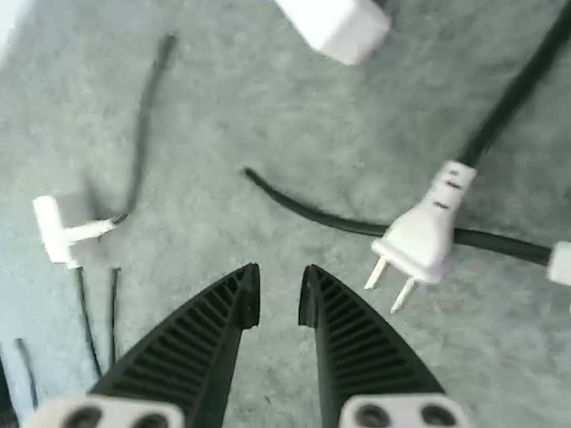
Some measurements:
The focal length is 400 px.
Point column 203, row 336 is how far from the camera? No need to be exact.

approximately 10 centimetres

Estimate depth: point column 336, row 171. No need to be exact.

approximately 17 centimetres

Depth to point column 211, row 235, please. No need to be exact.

approximately 22 centimetres

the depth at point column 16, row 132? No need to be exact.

approximately 38 centimetres

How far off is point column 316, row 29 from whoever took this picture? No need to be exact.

approximately 14 centimetres

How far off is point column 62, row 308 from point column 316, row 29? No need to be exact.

approximately 34 centimetres

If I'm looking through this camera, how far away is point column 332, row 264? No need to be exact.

approximately 18 centimetres

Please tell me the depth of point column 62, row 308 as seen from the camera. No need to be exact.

approximately 36 centimetres

